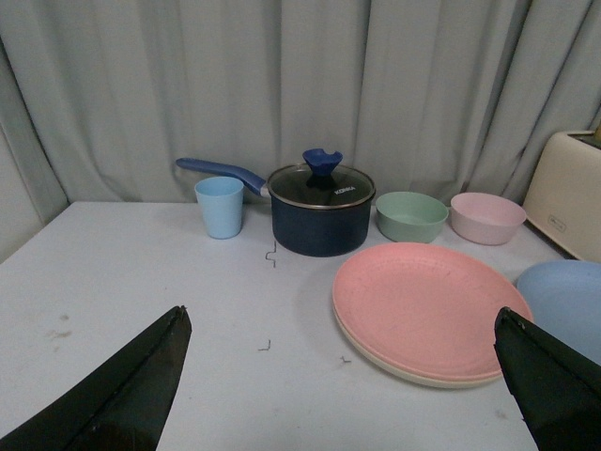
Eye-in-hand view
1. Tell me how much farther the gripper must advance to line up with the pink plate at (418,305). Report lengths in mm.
280 mm ahead.
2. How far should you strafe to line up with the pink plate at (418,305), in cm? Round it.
Estimate: 14 cm right.
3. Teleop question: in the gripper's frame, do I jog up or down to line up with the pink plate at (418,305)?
Shift down.
